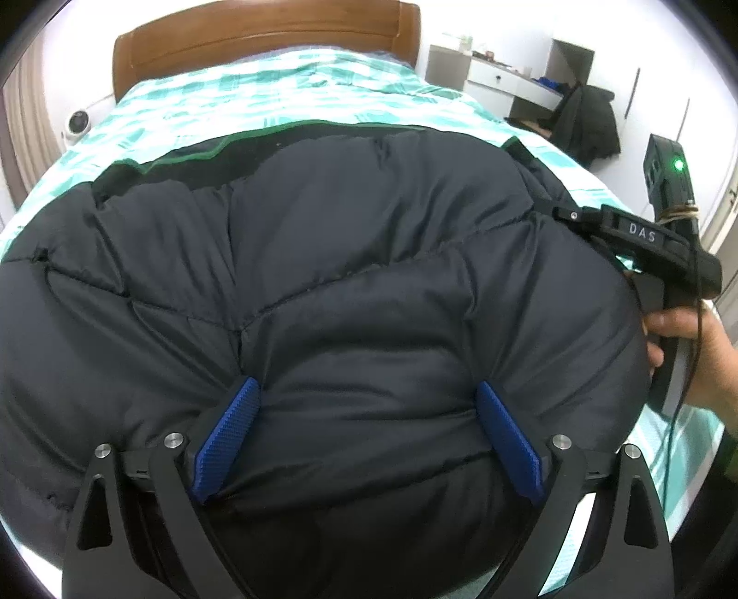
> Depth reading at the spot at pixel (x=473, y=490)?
0.073 m
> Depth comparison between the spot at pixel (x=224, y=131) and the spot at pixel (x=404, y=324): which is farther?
The spot at pixel (x=224, y=131)
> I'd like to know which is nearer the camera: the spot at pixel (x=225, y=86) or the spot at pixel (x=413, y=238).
The spot at pixel (x=413, y=238)
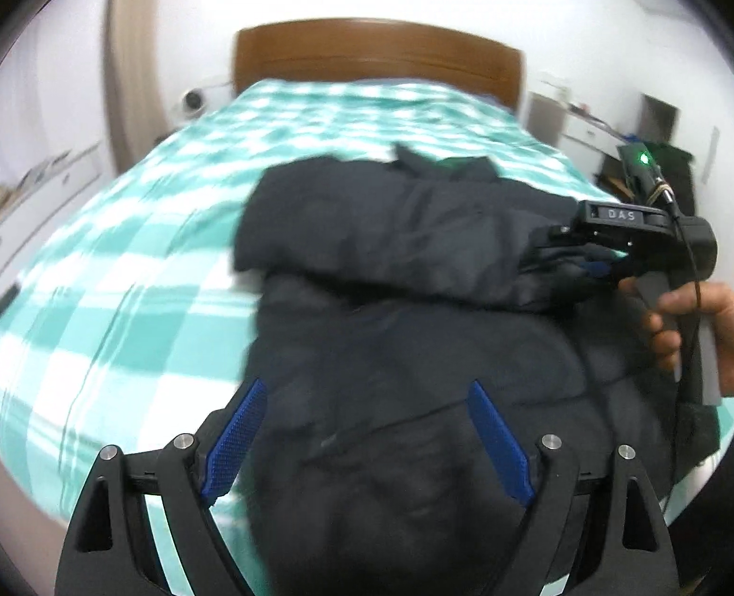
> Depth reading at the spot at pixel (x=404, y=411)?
0.154 m
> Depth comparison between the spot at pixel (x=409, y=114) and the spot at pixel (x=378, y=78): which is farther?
The spot at pixel (x=378, y=78)
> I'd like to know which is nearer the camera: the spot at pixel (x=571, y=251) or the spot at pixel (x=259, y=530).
The spot at pixel (x=259, y=530)
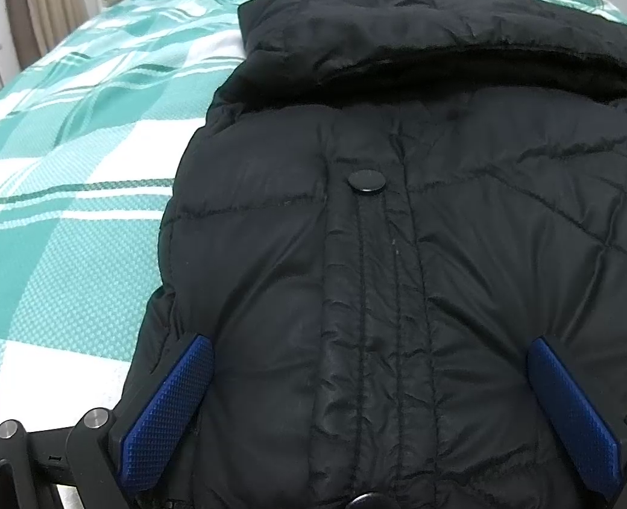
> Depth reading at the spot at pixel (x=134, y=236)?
0.145 m
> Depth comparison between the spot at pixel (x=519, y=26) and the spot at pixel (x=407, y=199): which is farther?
The spot at pixel (x=519, y=26)
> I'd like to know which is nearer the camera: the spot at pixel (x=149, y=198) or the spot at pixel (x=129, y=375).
The spot at pixel (x=129, y=375)
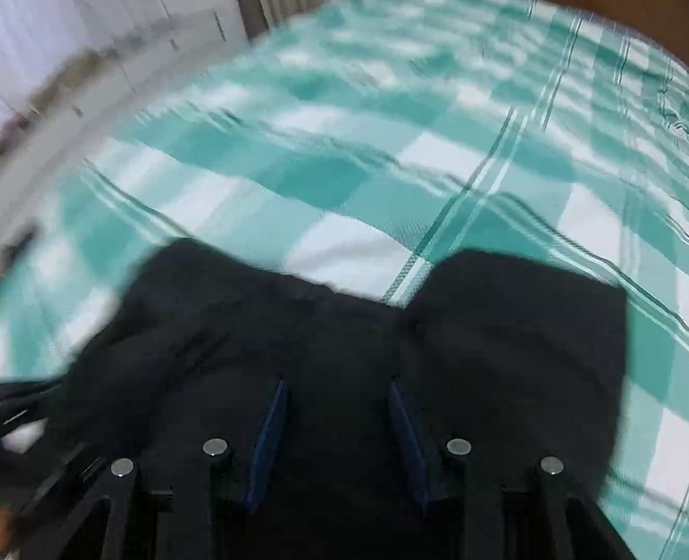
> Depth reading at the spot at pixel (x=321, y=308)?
0.191 m
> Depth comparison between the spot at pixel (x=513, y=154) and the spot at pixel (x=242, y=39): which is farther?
The spot at pixel (x=242, y=39)
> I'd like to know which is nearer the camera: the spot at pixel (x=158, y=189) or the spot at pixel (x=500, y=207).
The spot at pixel (x=500, y=207)
